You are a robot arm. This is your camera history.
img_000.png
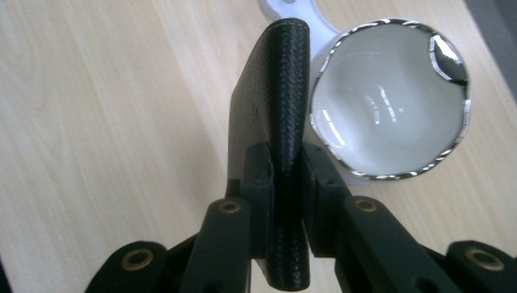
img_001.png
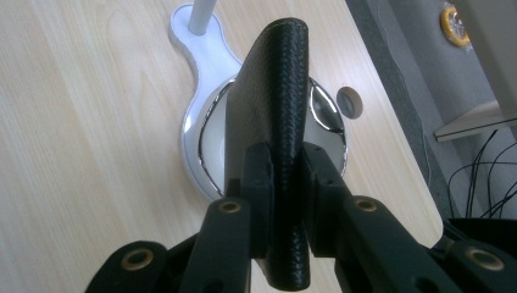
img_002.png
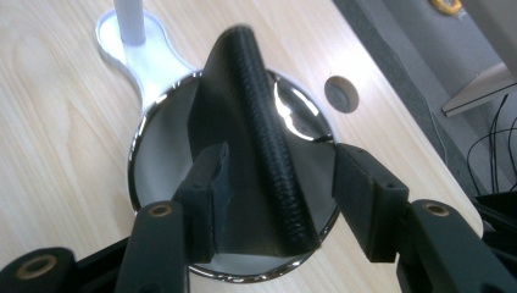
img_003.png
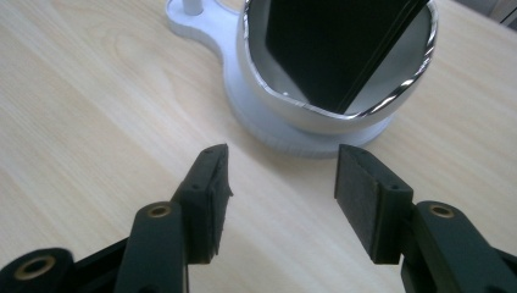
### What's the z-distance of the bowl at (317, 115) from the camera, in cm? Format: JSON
{"estimate_cm": 16.7}

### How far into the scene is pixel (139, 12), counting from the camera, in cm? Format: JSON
{"estimate_cm": 29.1}

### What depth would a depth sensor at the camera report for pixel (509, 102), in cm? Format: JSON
{"estimate_cm": 28.1}

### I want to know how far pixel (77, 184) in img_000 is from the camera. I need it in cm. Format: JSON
{"estimate_cm": 22.9}

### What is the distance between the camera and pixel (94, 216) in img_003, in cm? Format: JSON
{"estimate_cm": 19.5}

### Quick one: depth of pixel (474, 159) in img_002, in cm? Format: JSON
{"estimate_cm": 141.8}

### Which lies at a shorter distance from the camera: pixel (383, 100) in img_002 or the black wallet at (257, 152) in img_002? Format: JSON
{"estimate": "black wallet at (257, 152) in img_002"}

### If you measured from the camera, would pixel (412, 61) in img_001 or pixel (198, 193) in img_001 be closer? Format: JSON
{"estimate": "pixel (198, 193) in img_001"}

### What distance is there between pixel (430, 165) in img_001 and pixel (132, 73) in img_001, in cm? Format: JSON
{"estimate_cm": 162.1}

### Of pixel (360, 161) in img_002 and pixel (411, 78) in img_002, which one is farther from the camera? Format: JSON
{"estimate": "pixel (411, 78) in img_002"}

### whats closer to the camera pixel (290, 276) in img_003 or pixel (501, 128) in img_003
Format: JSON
{"estimate": "pixel (290, 276) in img_003"}

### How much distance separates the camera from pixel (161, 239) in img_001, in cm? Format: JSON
{"estimate_cm": 25.1}

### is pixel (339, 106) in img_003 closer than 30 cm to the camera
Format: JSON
{"estimate": true}

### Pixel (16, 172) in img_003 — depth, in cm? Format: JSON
{"estimate_cm": 20.5}

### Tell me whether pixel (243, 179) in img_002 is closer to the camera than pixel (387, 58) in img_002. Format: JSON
{"estimate": true}

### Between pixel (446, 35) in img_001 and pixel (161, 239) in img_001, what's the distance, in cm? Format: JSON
{"estimate_cm": 223.8}

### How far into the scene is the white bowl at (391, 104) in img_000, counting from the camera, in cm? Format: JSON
{"estimate_cm": 26.8}

